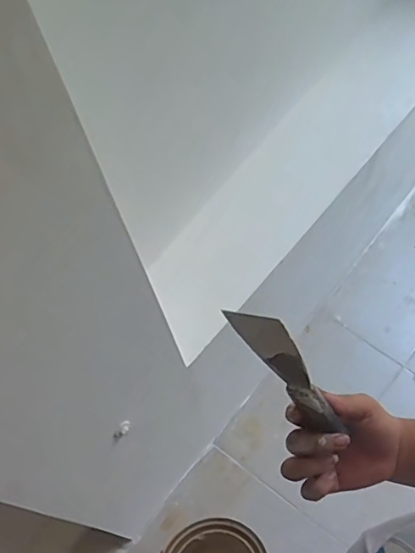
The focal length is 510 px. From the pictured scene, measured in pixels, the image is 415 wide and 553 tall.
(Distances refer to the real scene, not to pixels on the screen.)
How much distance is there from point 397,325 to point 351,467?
1.373 meters

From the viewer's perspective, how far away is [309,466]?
435 millimetres

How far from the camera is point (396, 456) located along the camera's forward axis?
17.73 inches

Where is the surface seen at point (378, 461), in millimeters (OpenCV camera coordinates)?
(164, 178, 451)

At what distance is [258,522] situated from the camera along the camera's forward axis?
1469 millimetres

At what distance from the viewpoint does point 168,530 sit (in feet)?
4.853

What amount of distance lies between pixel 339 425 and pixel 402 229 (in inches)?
67.07

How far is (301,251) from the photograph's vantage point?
1849mm

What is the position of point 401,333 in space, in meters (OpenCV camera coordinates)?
(0.680, 0.197, 1.693)

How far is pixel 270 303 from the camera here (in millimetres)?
1730

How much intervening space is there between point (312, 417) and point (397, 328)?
4.670ft

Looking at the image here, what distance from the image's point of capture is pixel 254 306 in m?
1.710

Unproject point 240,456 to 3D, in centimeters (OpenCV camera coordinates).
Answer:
(10.7, 58.6, 159.0)

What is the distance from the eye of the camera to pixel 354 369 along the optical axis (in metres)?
1.671

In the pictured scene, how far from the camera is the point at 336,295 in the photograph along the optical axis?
1803mm
